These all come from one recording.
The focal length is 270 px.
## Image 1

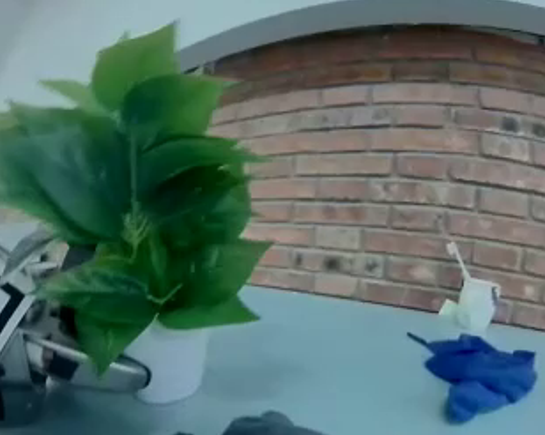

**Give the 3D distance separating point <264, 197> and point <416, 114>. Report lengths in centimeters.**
41.9

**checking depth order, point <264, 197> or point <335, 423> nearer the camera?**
point <335, 423>

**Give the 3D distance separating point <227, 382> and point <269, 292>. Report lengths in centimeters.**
42.5

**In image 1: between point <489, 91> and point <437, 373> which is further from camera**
point <489, 91>

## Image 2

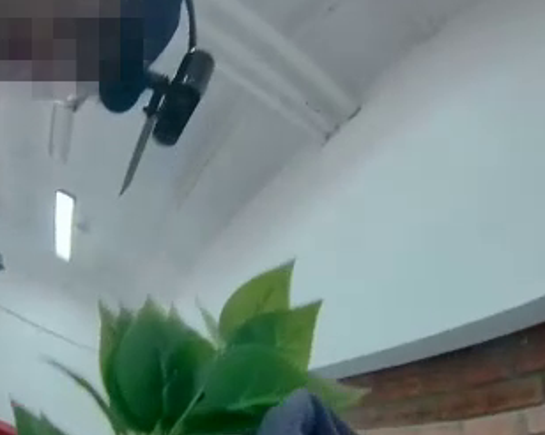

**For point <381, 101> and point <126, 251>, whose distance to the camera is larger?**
point <126, 251>

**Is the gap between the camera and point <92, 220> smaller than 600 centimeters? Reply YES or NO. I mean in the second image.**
YES

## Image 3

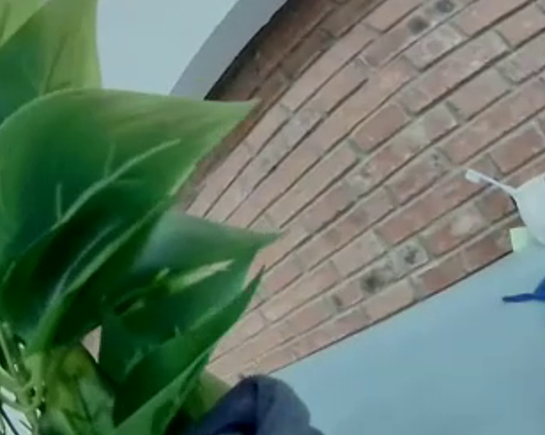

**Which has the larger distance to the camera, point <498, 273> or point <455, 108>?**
point <455, 108>

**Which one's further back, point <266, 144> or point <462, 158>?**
point <266, 144>

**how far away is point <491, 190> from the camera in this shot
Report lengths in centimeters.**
40.2

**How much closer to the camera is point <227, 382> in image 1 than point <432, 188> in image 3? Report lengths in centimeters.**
21.0

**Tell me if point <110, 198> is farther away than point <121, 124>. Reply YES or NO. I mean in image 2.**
YES

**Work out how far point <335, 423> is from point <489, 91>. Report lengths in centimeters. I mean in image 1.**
71.3

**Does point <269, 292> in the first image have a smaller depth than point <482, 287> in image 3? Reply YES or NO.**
NO

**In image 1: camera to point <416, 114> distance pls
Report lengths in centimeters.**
57.3

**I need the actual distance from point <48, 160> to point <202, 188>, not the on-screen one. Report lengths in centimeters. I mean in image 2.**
145.1

